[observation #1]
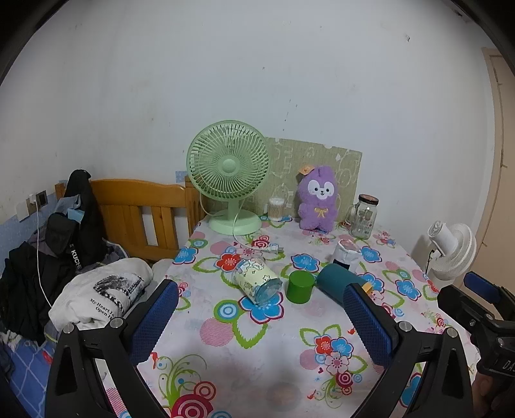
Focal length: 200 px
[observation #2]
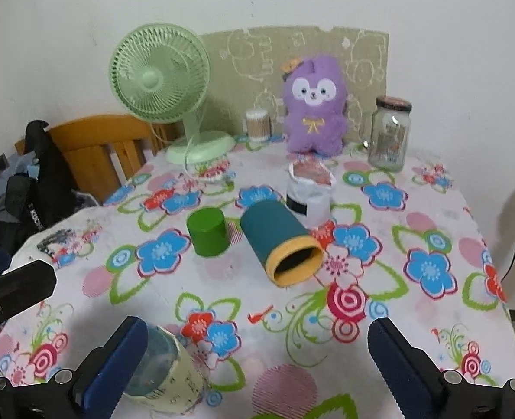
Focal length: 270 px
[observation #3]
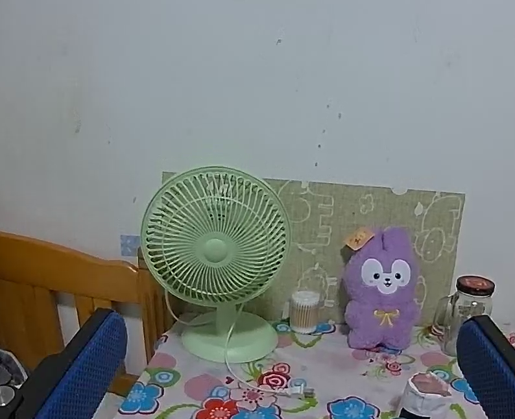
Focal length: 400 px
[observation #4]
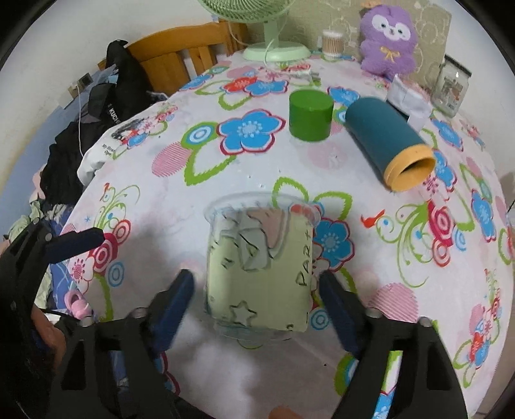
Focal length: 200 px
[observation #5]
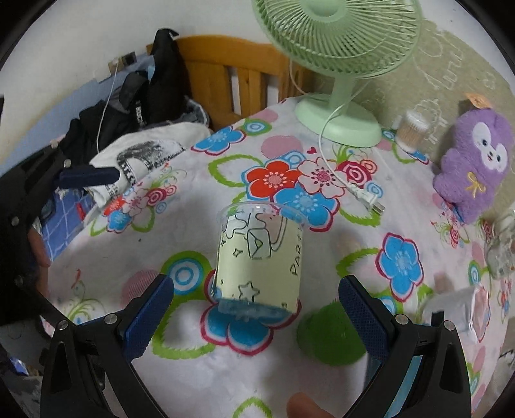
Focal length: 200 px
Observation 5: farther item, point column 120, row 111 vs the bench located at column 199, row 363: point column 120, row 111
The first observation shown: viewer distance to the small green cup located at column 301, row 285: 339 mm
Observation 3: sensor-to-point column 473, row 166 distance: 699 mm
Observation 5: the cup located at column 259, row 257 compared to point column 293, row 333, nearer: the cup located at column 259, row 257
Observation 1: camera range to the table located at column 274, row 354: 254 mm
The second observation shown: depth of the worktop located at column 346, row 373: 202 mm
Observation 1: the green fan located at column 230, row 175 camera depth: 471 mm
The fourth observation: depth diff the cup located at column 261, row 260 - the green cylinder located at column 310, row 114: -86 mm
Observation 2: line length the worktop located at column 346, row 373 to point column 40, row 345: 377 mm
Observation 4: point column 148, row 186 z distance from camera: 211 mm
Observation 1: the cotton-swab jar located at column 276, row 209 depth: 686 mm
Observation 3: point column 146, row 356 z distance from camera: 785 mm
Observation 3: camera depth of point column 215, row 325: 710 mm
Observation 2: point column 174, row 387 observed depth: 159 mm
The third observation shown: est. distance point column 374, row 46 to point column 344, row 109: 136 mm
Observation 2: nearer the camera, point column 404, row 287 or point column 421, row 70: point column 404, row 287
